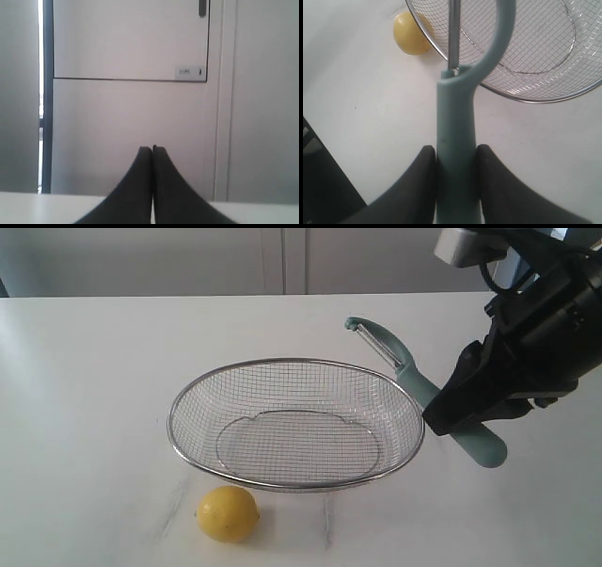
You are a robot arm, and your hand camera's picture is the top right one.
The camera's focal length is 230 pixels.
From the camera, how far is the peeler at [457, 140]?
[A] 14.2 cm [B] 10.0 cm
B
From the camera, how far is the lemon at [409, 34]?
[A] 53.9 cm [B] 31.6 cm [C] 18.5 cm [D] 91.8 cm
B
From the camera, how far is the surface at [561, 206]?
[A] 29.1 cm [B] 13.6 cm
A
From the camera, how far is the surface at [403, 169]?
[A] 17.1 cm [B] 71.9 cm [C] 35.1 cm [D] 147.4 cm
C
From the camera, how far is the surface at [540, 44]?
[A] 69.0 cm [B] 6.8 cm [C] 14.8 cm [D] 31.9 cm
D
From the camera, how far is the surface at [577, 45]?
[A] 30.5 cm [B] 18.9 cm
A
